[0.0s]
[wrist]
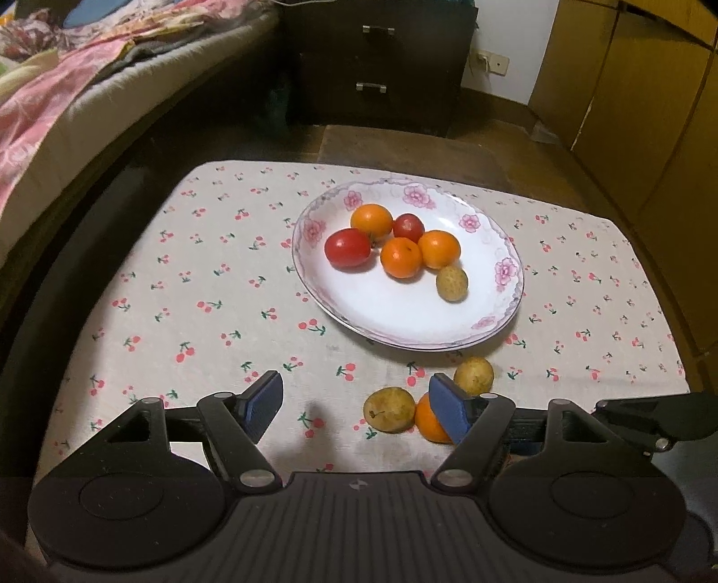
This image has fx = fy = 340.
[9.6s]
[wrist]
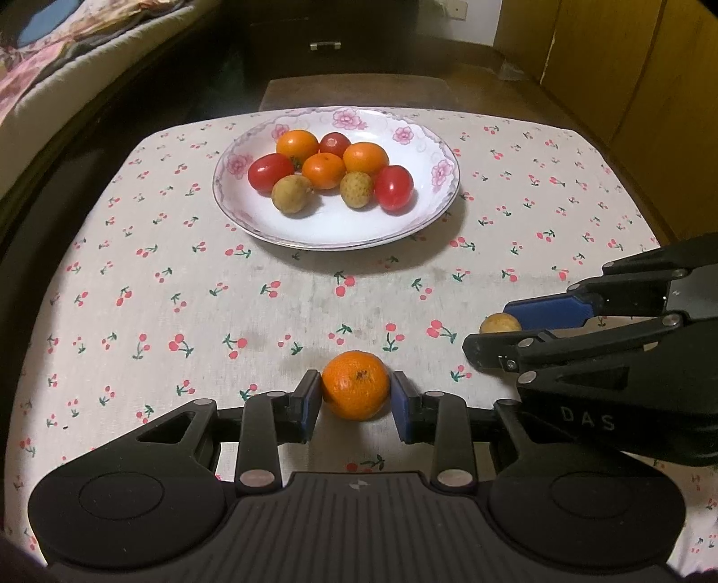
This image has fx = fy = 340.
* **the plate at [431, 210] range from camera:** 0.212 meters
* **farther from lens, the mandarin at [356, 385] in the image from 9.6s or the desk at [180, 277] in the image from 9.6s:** the desk
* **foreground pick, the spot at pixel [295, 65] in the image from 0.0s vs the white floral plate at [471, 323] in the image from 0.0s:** the white floral plate at [471, 323] in the image from 0.0s
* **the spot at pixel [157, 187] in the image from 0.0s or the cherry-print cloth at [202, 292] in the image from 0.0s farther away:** the spot at pixel [157, 187] in the image from 0.0s
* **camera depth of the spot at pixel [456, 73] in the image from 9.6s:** 1.089 meters
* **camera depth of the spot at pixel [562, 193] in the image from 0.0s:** 0.950 meters
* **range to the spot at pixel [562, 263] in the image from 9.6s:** 0.228 meters
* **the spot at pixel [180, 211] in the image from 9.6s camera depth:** 0.249 meters
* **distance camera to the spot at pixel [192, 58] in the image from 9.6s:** 0.514 meters
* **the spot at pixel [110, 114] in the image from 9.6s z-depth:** 0.296 meters
